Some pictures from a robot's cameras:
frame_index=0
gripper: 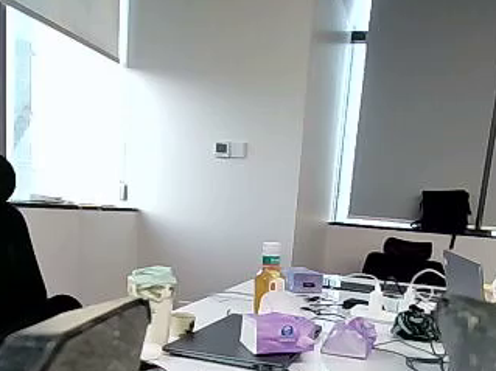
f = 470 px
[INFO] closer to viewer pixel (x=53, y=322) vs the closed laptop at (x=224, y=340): pixel (x=53, y=322)
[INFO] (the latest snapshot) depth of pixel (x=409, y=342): 99 centimeters
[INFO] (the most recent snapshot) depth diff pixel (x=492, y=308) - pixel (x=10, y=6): -200 centimeters
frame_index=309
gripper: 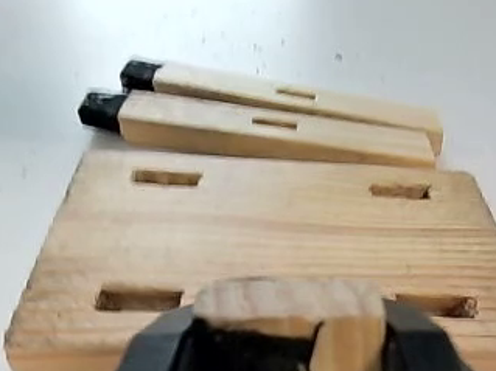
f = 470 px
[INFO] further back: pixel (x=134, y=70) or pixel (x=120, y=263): pixel (x=134, y=70)
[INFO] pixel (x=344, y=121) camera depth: 33 centimeters
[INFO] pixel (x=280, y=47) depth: 47 centimeters
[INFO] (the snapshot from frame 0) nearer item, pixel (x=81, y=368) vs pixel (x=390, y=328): pixel (x=81, y=368)
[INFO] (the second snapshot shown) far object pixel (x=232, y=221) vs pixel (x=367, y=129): pixel (x=367, y=129)
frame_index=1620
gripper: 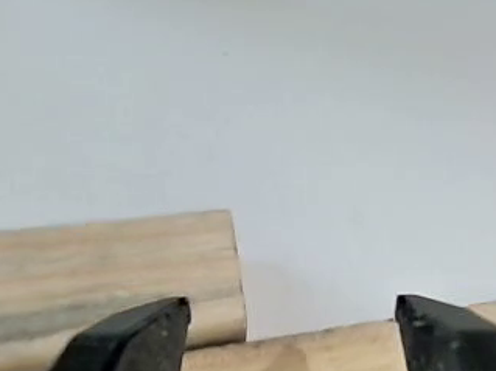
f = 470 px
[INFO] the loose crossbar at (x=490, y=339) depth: 7 centimeters
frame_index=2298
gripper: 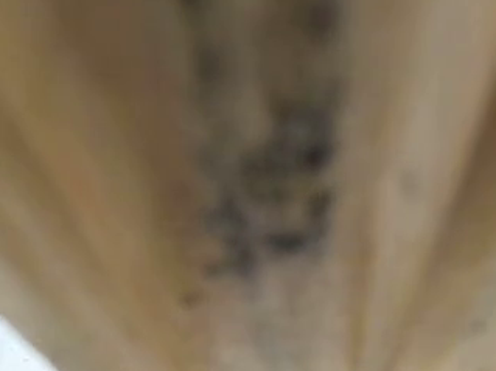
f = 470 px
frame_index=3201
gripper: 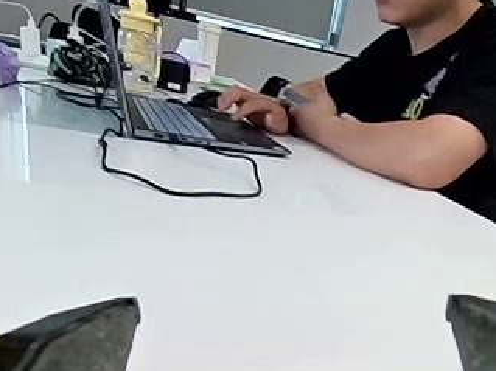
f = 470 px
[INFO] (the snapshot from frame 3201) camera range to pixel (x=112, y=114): 84 centimeters
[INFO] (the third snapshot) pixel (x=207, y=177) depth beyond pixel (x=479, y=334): 11 centimeters
